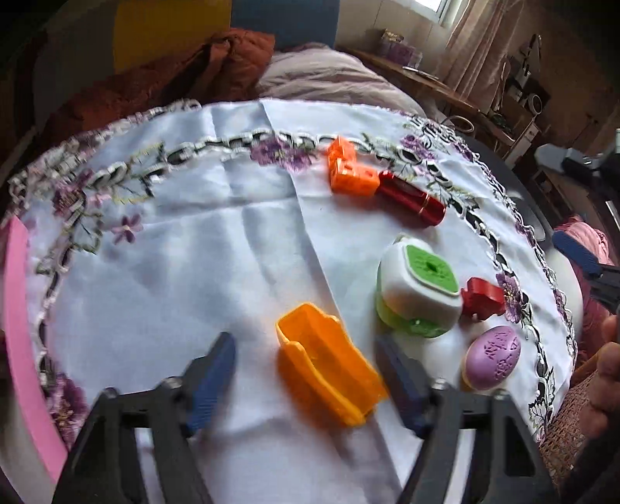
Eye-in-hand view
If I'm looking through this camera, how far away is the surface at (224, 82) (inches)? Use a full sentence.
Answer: Measured from the camera, the surface at (224, 82) is 13.9 in away.
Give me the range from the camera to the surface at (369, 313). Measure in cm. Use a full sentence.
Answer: Looking through the camera, the surface at (369, 313) is about 14.7 cm away.
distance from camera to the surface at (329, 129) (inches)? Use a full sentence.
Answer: The surface at (329, 129) appears at a camera distance of 10.0 in.
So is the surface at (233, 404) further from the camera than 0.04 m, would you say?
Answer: Yep
